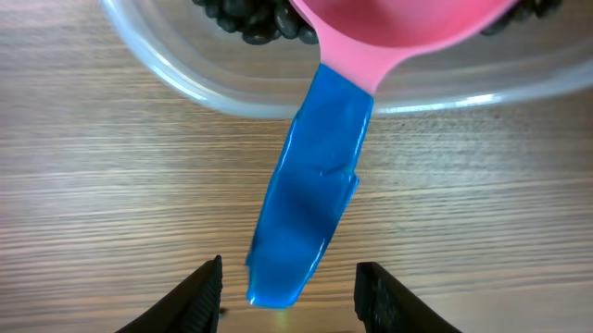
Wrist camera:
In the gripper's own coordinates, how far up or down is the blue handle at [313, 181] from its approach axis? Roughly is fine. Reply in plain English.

In the gripper frame, the vertical correction needed to align with the blue handle at [313, 181] is 1 inch up.

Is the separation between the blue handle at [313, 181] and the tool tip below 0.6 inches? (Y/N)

N

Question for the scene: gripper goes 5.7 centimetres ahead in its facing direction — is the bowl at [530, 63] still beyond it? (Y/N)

Y

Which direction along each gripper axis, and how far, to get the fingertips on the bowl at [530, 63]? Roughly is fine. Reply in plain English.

In the end effector's own frame, reaching the bowl at [530, 63] takes a move of 5 inches to the right, 2 inches up and 4 inches forward.

